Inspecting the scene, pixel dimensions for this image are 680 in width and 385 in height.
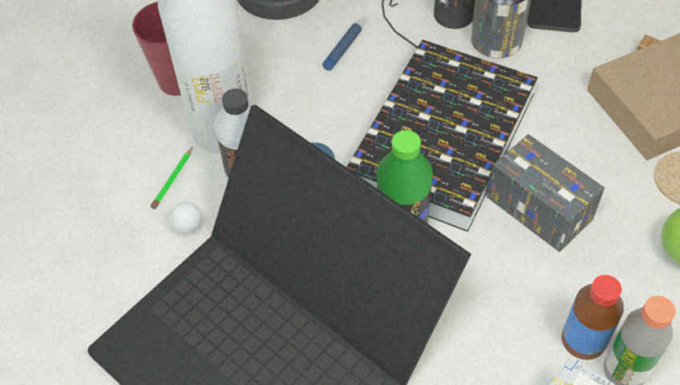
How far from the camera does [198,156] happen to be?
1.195 m

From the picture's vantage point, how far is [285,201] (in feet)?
3.359

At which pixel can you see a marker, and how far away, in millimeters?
(343, 45), 1279 millimeters

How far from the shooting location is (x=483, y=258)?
1.094 metres

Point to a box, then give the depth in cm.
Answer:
(544,192), 106.0 cm

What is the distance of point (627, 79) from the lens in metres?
1.188

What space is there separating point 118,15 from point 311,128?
14.43 inches

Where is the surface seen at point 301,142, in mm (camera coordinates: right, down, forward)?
(-42, -55, 988)

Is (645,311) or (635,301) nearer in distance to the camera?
(645,311)

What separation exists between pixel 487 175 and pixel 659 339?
308 millimetres

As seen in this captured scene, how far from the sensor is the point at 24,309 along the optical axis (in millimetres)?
1073

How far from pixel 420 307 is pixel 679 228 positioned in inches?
12.92

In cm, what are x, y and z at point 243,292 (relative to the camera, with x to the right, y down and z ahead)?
(-11.3, 11.7, 106.3)

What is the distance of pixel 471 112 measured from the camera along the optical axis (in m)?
1.179

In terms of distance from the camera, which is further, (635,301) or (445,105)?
(445,105)

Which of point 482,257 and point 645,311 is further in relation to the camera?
point 482,257

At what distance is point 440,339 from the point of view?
1035 mm

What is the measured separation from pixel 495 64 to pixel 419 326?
433 mm

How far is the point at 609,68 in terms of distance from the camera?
1200 millimetres
